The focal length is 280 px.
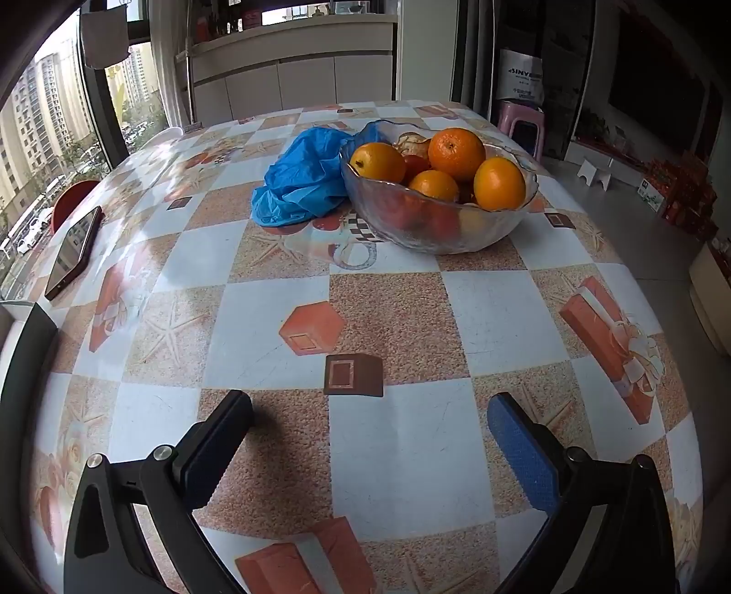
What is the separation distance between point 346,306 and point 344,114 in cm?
38.3

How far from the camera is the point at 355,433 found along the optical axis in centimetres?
10.6

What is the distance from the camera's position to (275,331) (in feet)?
0.442

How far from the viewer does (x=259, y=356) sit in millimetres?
126

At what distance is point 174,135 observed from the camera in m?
0.802

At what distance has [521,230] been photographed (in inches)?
7.14

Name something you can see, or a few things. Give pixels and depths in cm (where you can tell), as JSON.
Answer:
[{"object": "phone", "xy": [76, 251]}, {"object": "table", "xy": [393, 320], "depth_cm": 13.9}, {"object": "crumpled blue plastic bag", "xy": [301, 178], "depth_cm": 17.6}, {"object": "glass bowl", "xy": [436, 219]}, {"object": "oranges", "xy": [456, 146], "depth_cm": 14.9}]

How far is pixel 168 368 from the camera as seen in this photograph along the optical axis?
0.120 metres

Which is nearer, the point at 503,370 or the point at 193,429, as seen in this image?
the point at 193,429

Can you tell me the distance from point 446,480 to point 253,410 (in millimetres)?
86

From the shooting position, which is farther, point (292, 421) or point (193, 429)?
point (292, 421)

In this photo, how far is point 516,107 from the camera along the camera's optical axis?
1.019 m

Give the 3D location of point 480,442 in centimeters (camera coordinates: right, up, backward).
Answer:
(4.7, -5.5, -10.2)

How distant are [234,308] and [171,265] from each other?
7.9 cm

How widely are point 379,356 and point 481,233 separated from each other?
0.271ft

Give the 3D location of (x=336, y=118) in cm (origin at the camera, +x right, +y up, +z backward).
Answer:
(-4.7, 29.0, -34.8)

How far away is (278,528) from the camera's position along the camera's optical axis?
81 millimetres

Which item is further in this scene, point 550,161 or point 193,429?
point 550,161
